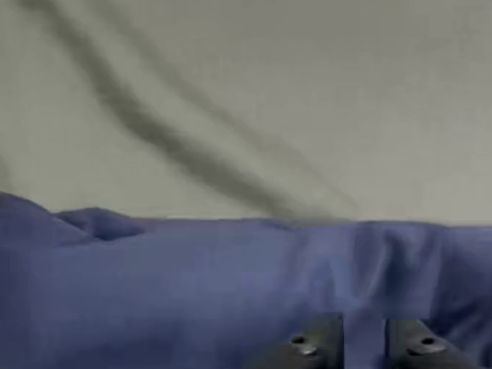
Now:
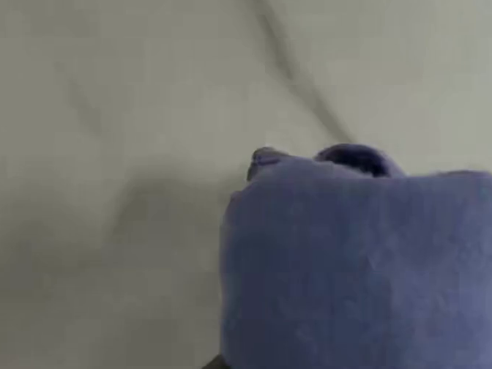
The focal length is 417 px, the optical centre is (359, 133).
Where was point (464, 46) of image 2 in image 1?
out of view
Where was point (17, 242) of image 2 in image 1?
out of view
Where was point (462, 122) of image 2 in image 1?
out of view
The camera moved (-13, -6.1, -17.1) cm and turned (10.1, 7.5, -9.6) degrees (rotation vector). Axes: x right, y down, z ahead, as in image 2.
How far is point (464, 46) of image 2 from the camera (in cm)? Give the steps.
Match in image 1: out of view, so can't triangulate
Depth by eye ≈ 53.9 cm
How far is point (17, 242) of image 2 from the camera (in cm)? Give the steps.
Match in image 1: out of view, so can't triangulate
Depth by eye ≈ 13.6 cm
